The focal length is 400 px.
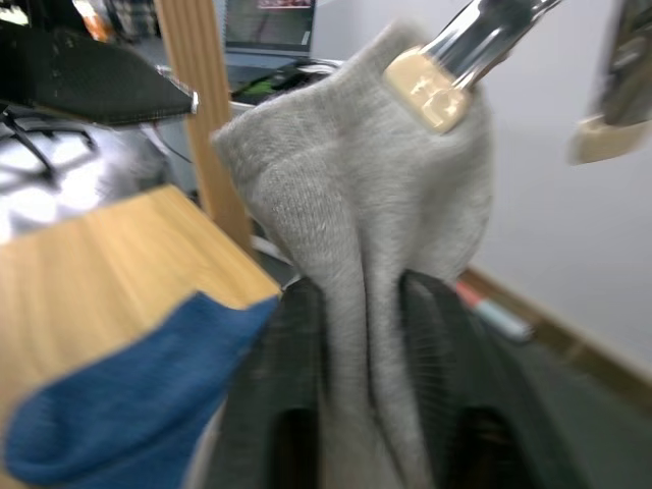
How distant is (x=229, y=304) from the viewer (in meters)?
0.31

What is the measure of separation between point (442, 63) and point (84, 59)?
0.337ft

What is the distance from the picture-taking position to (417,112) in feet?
0.34

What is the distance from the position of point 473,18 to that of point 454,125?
0.089 feet

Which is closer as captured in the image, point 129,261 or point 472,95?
point 472,95

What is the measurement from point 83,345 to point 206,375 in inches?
4.26

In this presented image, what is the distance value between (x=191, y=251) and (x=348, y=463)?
1.040 ft

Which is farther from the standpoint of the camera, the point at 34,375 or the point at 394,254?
the point at 34,375

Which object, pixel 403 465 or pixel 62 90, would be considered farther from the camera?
pixel 62 90

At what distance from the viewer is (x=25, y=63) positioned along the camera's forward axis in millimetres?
112

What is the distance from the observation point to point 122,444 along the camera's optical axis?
8.39 inches

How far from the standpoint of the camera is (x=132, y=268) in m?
0.35

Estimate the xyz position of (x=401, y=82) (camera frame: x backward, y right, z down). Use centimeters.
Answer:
(-10.5, 2.0, -4.2)

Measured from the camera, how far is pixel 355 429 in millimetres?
85

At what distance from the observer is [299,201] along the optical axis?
9.2cm

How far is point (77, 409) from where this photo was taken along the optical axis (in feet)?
0.76

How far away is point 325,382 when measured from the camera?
0.08 metres

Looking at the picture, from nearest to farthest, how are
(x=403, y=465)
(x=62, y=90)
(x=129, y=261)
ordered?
(x=403, y=465), (x=62, y=90), (x=129, y=261)

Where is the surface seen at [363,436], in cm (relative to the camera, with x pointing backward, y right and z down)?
(-8.6, 0.8, 4.3)

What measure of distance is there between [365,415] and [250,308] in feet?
0.72

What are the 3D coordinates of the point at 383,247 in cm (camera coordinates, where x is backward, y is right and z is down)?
(-9.5, 1.4, 0.1)

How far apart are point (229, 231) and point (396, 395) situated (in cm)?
37.9

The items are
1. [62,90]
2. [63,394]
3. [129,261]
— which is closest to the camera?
[62,90]
